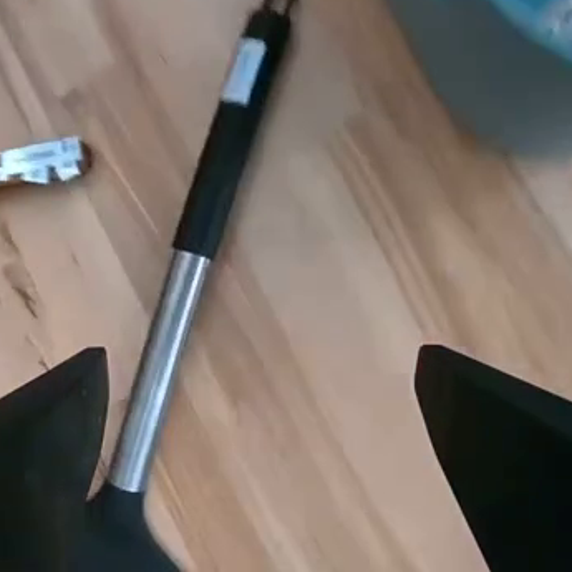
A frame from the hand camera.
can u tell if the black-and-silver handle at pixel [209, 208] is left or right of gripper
left
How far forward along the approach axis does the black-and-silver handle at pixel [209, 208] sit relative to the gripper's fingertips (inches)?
4.8 in
